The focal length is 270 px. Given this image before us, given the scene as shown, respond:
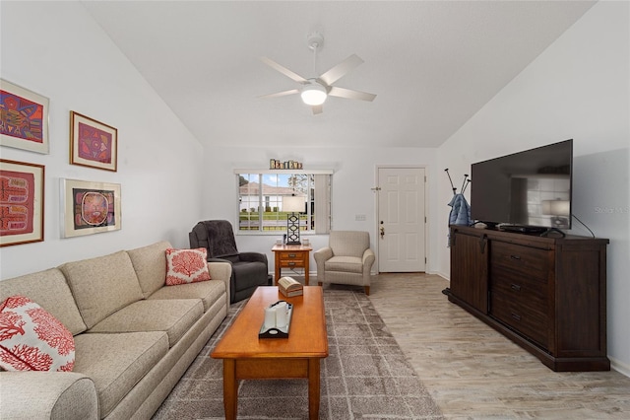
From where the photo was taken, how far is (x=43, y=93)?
6.36 feet

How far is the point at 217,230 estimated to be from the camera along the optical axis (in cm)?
407

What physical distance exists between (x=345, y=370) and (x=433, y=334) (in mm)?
1122

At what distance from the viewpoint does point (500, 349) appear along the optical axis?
2.41 m

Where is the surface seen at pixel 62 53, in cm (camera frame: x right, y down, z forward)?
(-195, -120, 209)

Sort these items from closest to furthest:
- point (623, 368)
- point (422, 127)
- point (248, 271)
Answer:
1. point (623, 368)
2. point (248, 271)
3. point (422, 127)

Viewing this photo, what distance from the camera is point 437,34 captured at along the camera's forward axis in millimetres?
2543

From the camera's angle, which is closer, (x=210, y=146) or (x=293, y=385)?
(x=293, y=385)

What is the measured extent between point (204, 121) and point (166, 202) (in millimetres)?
1343

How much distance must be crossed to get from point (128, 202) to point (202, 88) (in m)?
1.59

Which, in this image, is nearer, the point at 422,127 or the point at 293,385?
the point at 293,385

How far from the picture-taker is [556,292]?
2109 millimetres

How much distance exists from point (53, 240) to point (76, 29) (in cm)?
172

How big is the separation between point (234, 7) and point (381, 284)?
4.02 metres

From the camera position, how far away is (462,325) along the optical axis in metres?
2.88

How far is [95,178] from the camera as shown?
96.1 inches

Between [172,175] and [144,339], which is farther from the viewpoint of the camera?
[172,175]

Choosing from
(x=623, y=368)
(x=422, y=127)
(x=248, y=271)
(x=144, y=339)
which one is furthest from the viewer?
(x=422, y=127)

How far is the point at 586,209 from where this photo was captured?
7.77ft

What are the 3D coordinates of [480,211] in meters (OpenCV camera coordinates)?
(1.95, 0.02, 3.18)

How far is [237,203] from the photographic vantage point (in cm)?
494

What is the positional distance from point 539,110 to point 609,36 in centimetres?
74

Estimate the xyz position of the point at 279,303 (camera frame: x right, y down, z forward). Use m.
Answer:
(-0.26, 0.68, 1.98)
